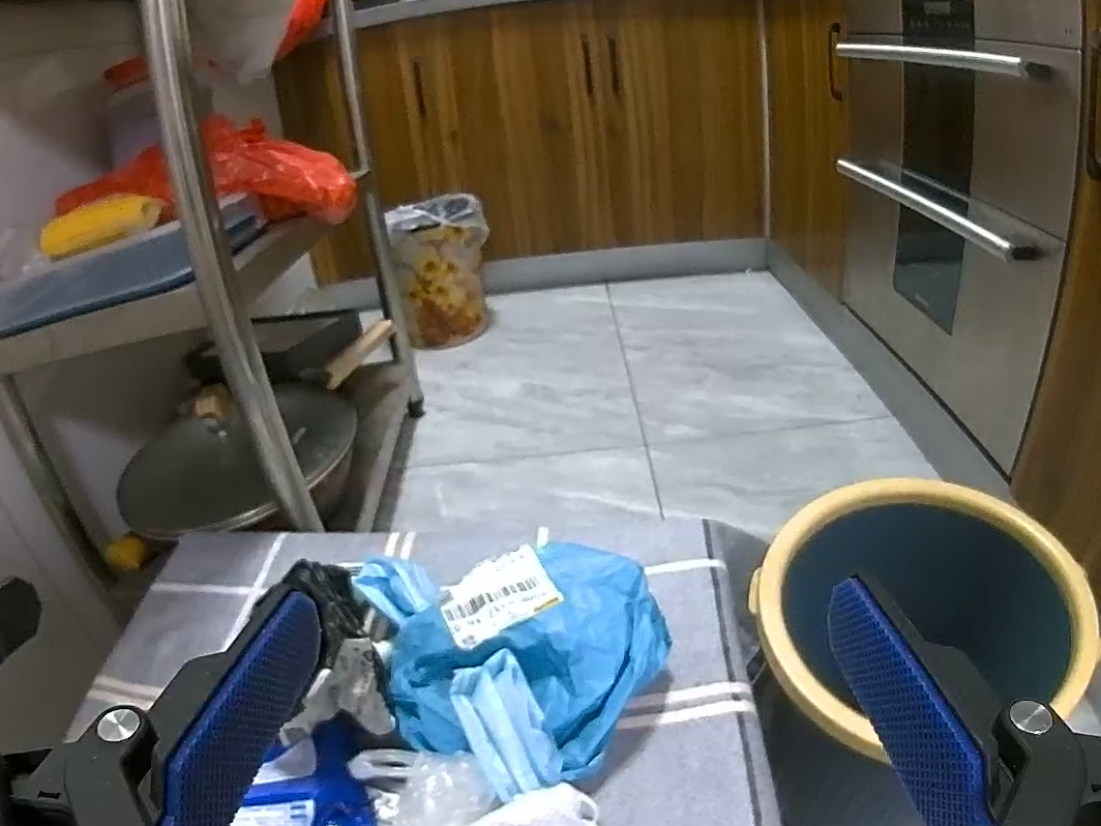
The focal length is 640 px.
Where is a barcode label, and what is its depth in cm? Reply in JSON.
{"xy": [503, 591], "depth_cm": 40.4}
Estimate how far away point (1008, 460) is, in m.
0.679
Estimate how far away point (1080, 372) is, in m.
0.522
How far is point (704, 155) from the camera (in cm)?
149.7
